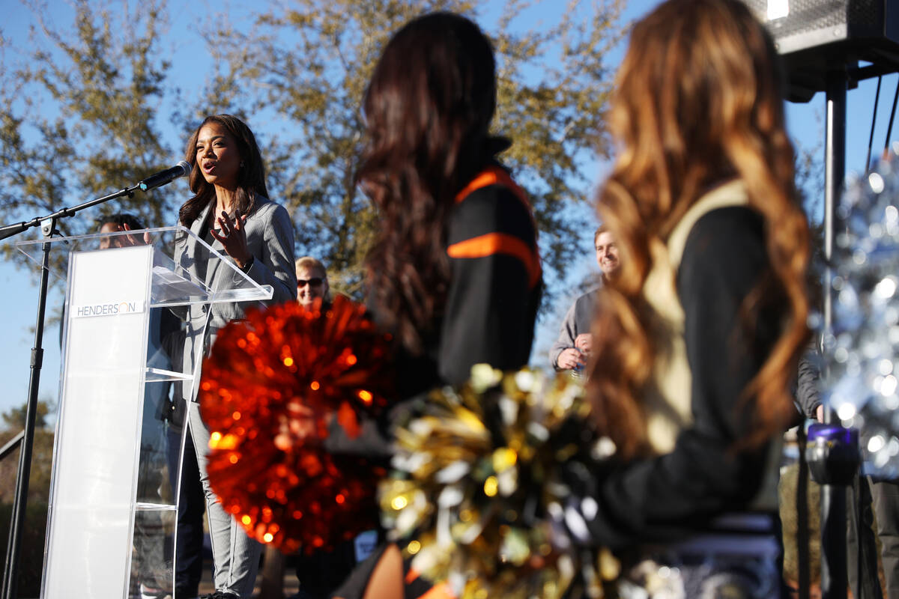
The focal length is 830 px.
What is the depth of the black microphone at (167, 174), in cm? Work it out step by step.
Opposite edges: (140, 189), (190, 165)
Actual span parallel to the image plane ≈ 24.7 cm
Apparent span = √((190 - 140)² + (189 - 165)²) = 55 px
Distance from the camera = focal length · actual span / apparent span = 830 · 24.7 / 55 = 372.7 cm
